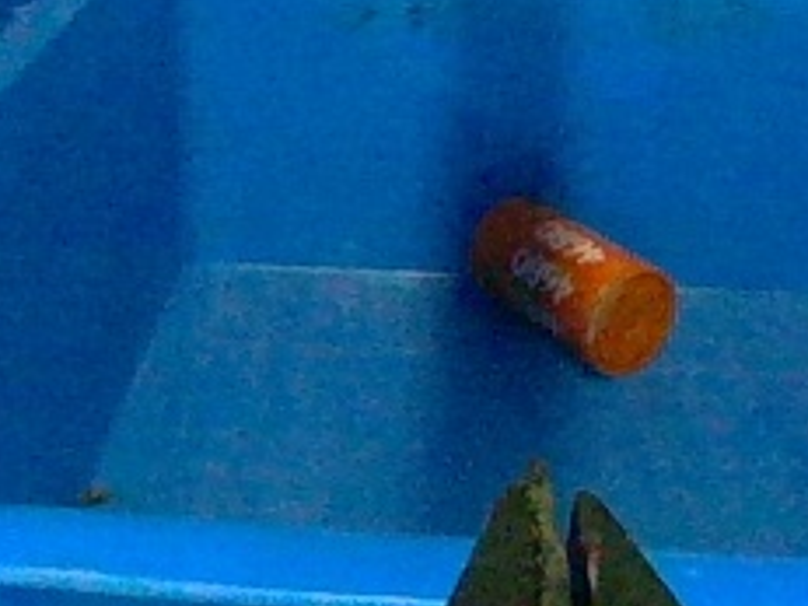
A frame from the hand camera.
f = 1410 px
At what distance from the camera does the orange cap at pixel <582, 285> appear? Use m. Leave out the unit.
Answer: 0.531
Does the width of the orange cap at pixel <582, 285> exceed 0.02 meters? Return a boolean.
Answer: True
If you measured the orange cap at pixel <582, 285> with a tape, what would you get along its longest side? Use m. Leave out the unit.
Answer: 0.089
